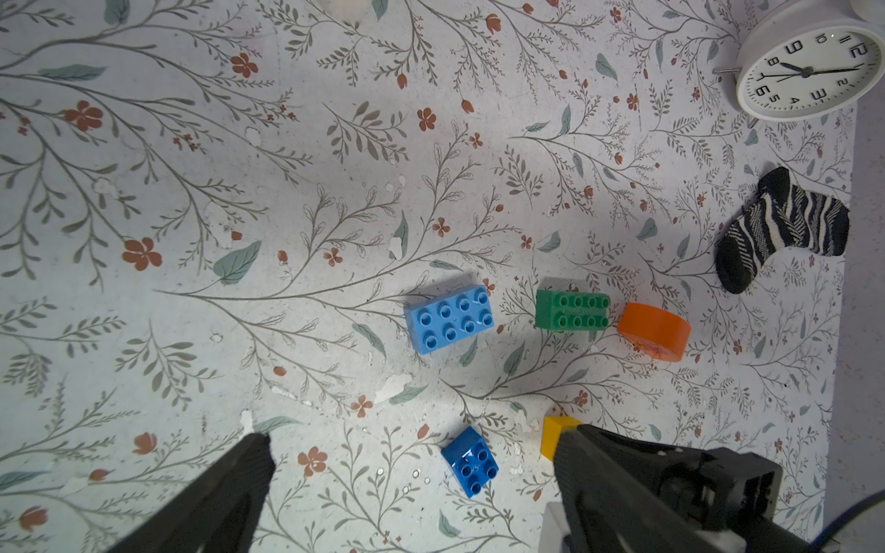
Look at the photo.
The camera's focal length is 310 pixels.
The width of the dark-blue brick at (x=469, y=462) is 0.03 m.
Along its longest axis, the dark-green oblong brick at (x=572, y=311) measures 0.07 m.
Between the dark-blue brick at (x=469, y=462) and the orange half-round brick at (x=653, y=330), the one more in the foreground is the dark-blue brick.
The dark-green oblong brick at (x=572, y=311) lies at roughly 0.27 m from the camera.
